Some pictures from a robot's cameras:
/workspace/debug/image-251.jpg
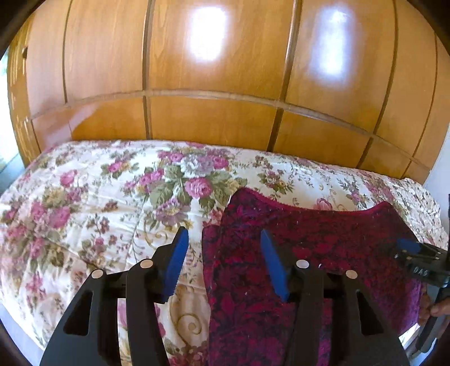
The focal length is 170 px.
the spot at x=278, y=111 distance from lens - 43.3 centimetres
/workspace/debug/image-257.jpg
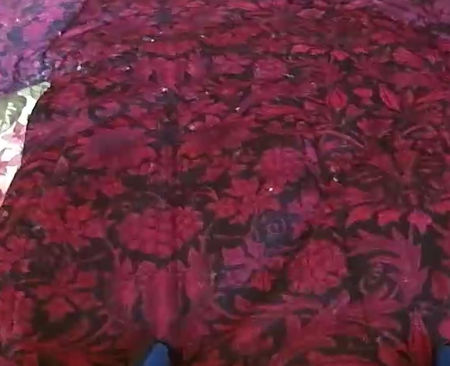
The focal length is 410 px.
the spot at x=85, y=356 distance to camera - 10.4 centimetres
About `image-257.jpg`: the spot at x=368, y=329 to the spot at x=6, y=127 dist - 20.5 centimetres
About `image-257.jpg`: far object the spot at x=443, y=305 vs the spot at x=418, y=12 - the spot at x=418, y=12
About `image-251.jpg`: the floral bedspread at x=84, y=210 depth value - 24.1 centimetres
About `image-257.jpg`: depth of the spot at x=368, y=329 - 10.5 centimetres
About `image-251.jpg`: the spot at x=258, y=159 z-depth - 42.3 centimetres
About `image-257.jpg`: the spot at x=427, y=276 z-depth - 11.5 centimetres
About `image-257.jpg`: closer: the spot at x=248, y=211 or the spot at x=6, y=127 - the spot at x=248, y=211
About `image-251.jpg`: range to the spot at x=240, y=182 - 34.2 centimetres
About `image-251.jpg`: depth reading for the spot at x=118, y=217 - 24.7 centimetres
